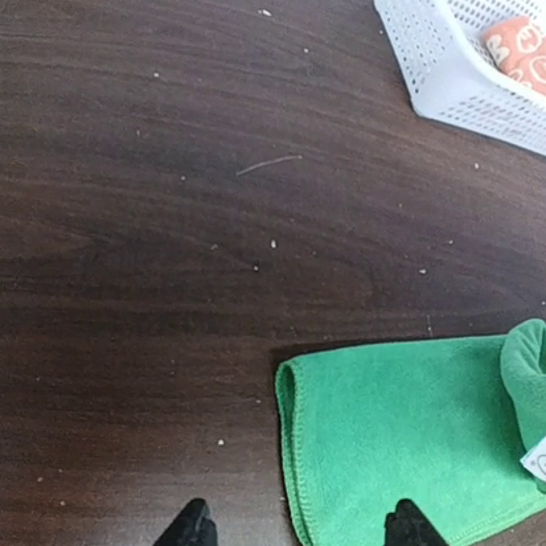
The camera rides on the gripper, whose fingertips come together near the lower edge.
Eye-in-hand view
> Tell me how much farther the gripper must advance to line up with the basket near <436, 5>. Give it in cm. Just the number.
29.8
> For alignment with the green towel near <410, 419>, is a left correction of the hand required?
Nope
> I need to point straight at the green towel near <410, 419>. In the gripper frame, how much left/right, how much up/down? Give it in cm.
7.2 right, 10.4 down
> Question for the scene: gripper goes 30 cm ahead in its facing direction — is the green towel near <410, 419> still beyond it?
Nope
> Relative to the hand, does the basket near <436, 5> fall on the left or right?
right
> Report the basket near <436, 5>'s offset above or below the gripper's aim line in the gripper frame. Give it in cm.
17.3 up
